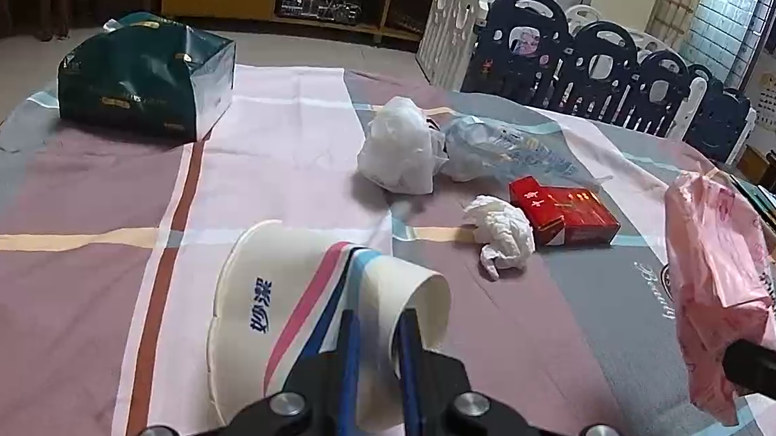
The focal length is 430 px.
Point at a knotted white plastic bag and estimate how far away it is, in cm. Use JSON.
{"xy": [401, 150], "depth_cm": 30.4}
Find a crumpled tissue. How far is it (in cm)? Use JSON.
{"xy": [501, 229], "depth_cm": 28.4}
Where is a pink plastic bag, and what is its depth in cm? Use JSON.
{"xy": [720, 278], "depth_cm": 14.3}
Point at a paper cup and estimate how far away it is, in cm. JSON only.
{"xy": [324, 319], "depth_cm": 13.0}
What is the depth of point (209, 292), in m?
0.225
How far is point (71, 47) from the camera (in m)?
1.655
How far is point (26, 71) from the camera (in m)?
1.418
